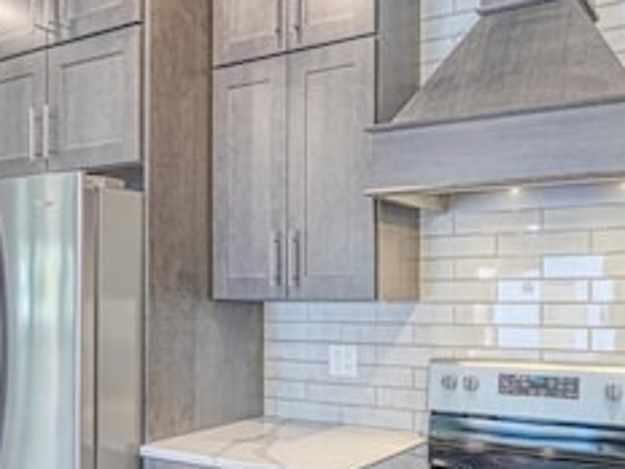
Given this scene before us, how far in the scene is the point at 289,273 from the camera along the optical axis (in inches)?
97.7

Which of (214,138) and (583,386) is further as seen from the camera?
(214,138)

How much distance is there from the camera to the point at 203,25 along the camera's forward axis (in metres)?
2.68

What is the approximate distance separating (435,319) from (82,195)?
3.83 ft

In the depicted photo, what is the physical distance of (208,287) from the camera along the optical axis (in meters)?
2.70

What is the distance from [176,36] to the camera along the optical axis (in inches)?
102

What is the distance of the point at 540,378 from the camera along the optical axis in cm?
218

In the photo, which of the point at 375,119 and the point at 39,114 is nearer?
the point at 375,119

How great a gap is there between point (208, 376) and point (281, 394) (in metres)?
0.31

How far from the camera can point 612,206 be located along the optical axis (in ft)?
7.04

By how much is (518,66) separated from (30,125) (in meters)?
1.77

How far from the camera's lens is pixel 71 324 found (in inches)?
92.7

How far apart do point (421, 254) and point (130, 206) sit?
0.95 m

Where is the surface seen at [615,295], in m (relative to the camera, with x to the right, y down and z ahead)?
(0.91, 0.18, 2.13)

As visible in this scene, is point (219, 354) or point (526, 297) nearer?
point (526, 297)

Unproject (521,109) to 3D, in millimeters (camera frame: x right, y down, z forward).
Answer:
(540, -322, 1861)

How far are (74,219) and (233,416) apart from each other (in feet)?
3.01

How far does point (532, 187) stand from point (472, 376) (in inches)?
25.1

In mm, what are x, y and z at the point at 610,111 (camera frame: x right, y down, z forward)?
(721, -296, 1722)

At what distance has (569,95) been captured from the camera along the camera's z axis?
184 centimetres

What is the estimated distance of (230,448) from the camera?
2.39 m
